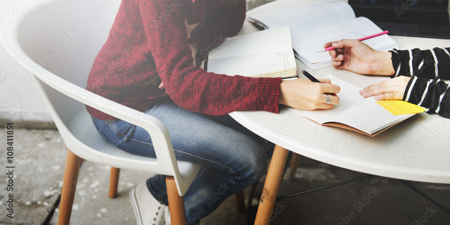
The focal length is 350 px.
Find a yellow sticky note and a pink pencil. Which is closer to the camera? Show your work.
Yellow sticky note: at (400, 107), depth ≈ 65.1 cm
Pink pencil: at (360, 39), depth ≈ 84.5 cm
Comparison: 65.1 < 84.5
Closer to the camera: yellow sticky note
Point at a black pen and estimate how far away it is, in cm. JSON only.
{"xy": [313, 79], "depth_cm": 68.4}
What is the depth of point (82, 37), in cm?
91.4
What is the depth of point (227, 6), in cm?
95.1
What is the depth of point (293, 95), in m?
0.658
